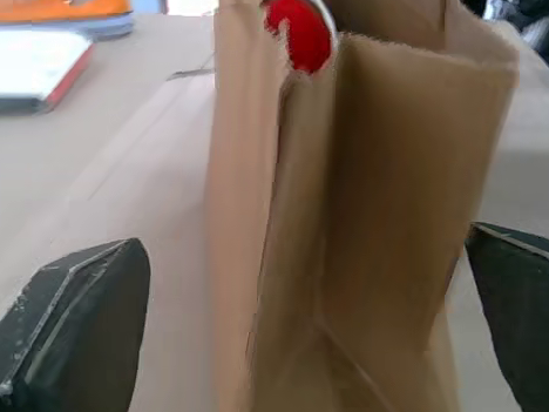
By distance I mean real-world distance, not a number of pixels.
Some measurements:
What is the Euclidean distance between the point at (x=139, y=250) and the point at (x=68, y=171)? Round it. 28 centimeters
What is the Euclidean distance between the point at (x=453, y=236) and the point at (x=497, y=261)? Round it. 1 centimeter
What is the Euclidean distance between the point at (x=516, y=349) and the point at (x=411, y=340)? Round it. 4 centimeters
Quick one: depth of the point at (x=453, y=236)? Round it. 9 centimeters
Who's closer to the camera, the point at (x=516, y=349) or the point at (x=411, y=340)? the point at (x=516, y=349)
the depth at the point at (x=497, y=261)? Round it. 9 centimeters
